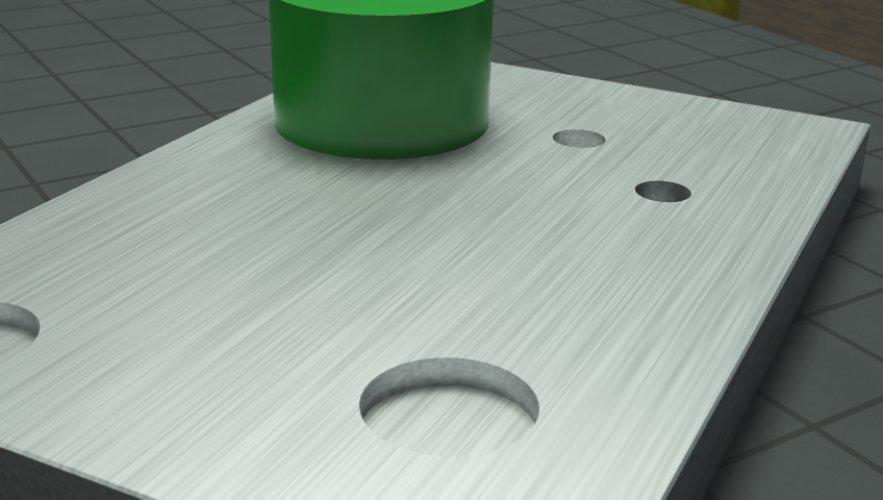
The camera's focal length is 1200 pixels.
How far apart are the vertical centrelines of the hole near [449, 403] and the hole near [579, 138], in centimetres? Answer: 12.5 cm
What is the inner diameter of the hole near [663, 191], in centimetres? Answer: 1.2 cm
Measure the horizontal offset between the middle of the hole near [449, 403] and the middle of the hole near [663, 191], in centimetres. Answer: 10.0 cm
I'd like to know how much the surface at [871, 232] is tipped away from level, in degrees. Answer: 0 deg
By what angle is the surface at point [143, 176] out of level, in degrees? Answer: 0 deg
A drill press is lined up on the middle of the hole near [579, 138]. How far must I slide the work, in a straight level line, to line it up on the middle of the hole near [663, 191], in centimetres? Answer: 3.6 cm
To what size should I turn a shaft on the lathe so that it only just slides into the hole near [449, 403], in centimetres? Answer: 2.8 cm
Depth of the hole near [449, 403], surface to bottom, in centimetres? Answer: 0.5 cm
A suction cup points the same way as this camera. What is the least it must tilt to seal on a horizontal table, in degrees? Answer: 64 deg
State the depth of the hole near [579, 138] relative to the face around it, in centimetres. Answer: 0.4 cm
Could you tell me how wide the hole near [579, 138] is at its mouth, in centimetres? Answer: 1.3 cm
